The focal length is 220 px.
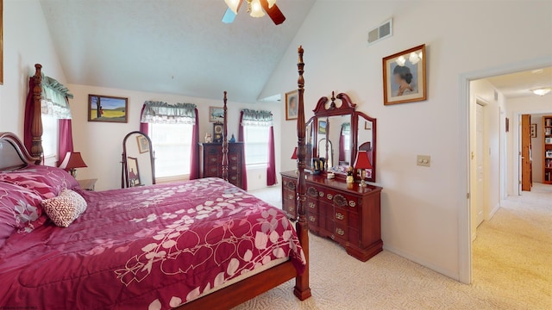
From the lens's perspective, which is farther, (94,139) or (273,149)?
(273,149)

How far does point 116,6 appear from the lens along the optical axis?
9.35ft

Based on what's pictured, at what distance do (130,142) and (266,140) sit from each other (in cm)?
320

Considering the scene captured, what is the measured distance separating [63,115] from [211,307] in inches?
142

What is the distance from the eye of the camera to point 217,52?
3.95m

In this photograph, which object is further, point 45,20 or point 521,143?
point 521,143

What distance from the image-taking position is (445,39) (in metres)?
2.17

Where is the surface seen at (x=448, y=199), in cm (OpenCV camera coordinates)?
(175, 45, 221)

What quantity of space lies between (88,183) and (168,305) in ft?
9.27

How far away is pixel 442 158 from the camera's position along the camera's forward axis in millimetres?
2227

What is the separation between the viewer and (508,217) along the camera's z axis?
365 cm

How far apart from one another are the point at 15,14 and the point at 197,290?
3.14 m

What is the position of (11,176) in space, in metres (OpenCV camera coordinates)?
(-1.89, 0.16, 1.55)

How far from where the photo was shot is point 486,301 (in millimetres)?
1841

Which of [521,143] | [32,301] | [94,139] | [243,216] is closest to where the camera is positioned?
[32,301]

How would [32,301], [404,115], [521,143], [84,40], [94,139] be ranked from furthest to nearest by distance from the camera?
[521,143]
[94,139]
[84,40]
[404,115]
[32,301]

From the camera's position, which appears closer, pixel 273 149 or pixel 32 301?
pixel 32 301

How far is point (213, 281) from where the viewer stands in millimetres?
1395

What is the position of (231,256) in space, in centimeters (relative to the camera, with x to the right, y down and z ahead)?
(-30, 68, 146)

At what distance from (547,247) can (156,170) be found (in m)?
6.27

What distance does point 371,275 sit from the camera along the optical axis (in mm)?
2215

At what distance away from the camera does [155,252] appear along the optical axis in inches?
49.3

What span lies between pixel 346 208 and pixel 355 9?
8.69 feet
